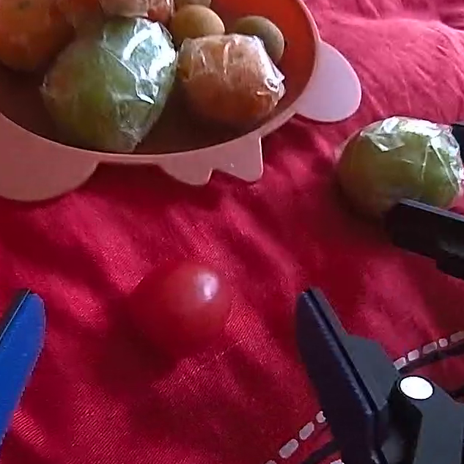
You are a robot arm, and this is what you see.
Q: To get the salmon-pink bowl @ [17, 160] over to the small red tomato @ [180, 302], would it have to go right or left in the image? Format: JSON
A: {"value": "right"}
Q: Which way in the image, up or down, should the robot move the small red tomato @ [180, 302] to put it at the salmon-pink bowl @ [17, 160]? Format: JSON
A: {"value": "up"}
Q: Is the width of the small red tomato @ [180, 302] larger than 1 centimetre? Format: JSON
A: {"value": true}
